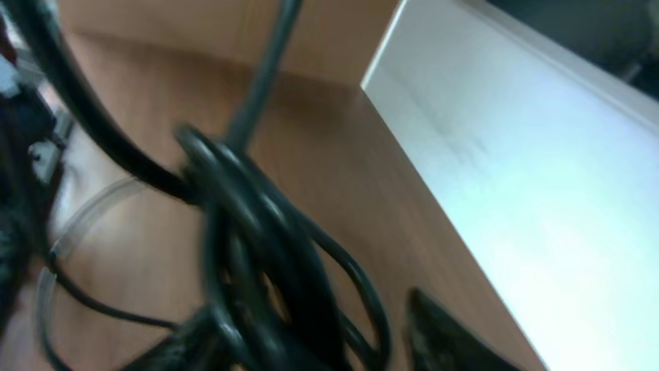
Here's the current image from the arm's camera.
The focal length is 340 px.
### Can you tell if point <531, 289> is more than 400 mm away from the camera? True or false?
true

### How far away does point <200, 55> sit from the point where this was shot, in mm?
By my estimate, point <200, 55> is 908 mm from the camera.

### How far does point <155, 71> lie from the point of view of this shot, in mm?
Point <155, 71> appears at a camera distance of 775 mm.

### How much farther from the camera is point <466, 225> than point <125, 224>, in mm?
Seen from the camera, point <466, 225> lies further off than point <125, 224> by about 256 mm.

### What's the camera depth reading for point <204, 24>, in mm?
The distance from the camera to point <204, 24> is 859 mm.

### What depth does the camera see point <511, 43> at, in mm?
The picture puts point <511, 43> at a depth of 661 mm.

